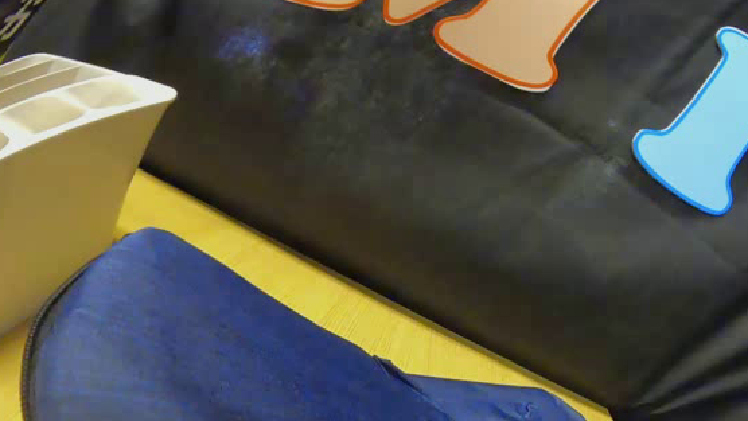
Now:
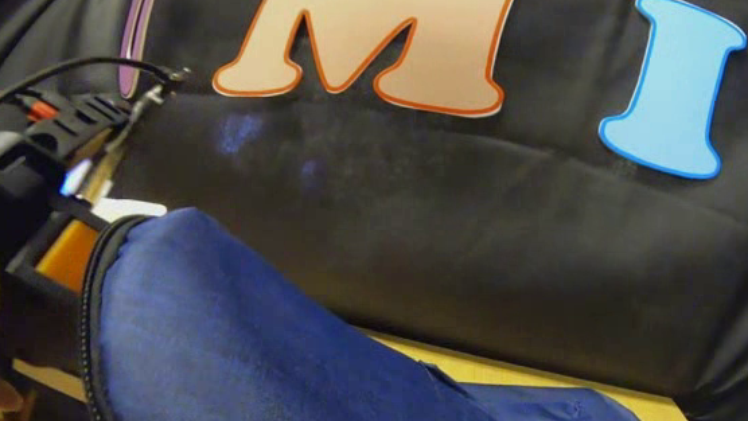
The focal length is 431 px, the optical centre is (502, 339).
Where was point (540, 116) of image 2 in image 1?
[583, 108]
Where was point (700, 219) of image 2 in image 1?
[693, 250]
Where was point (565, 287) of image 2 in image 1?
[544, 279]
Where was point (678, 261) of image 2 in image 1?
[658, 282]
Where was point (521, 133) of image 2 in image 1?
[558, 118]
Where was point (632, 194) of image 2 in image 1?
[641, 208]
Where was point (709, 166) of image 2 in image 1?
[720, 203]
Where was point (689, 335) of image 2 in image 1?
[643, 354]
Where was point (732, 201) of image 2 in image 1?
[728, 242]
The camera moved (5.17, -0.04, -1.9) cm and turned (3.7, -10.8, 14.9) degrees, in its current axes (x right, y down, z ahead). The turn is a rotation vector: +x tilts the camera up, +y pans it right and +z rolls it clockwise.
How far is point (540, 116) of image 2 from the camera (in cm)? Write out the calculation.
In image 1: (583, 108)
Lens distortion: too large to triangulate
Depth by eye ≈ 45.1 cm
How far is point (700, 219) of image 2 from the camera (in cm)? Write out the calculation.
In image 1: (693, 250)
Lens distortion: too large to triangulate
Depth by eye ≈ 50.5 cm
